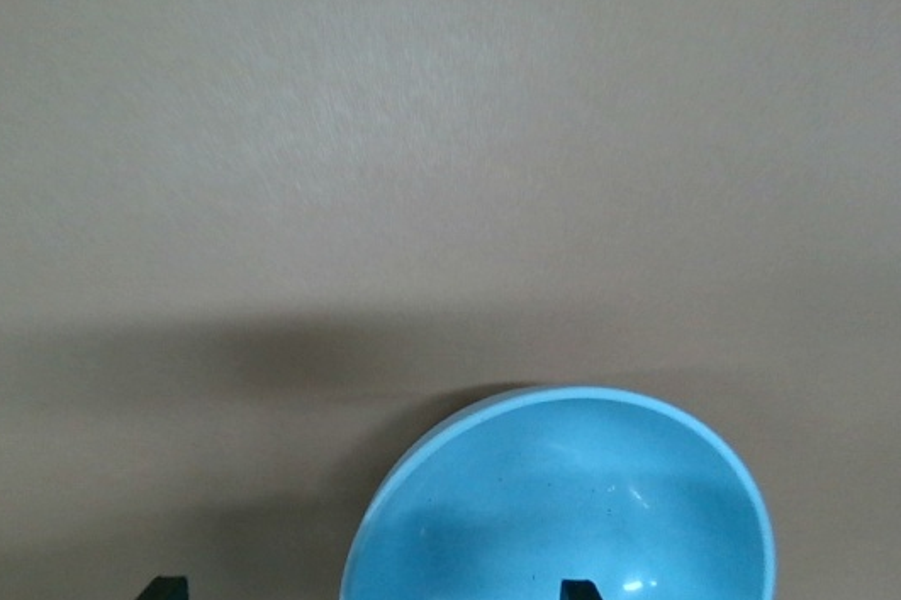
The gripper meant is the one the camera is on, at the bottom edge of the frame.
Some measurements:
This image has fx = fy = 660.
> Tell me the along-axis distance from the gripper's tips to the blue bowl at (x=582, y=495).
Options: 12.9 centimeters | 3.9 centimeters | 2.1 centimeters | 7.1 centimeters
7.1 centimeters
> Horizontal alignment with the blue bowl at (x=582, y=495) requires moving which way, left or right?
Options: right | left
right
